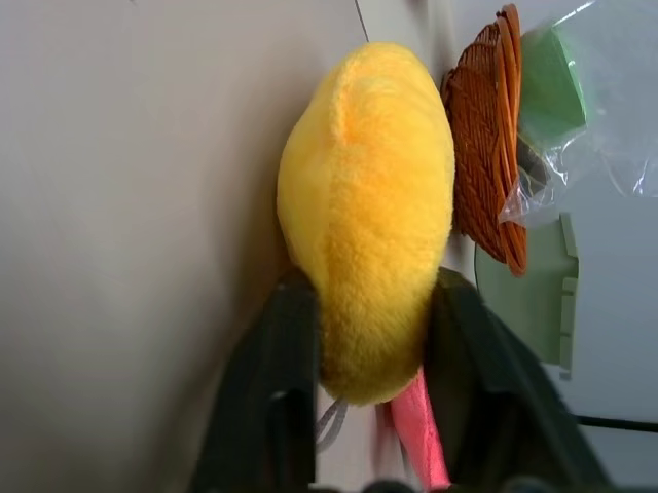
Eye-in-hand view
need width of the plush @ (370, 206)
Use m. About 0.040 meters, judging by the image.
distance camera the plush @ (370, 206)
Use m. Roughly 0.077 meters.
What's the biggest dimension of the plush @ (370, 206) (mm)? Maybe 86 millimeters.
